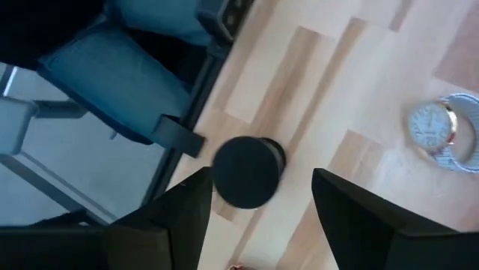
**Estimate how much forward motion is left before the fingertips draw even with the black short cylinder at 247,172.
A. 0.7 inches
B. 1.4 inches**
B

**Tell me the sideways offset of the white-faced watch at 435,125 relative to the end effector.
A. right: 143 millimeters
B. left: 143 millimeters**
A

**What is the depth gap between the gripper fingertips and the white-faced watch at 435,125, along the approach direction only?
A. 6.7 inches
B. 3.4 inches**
B

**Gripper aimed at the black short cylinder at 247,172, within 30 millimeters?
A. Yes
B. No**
A

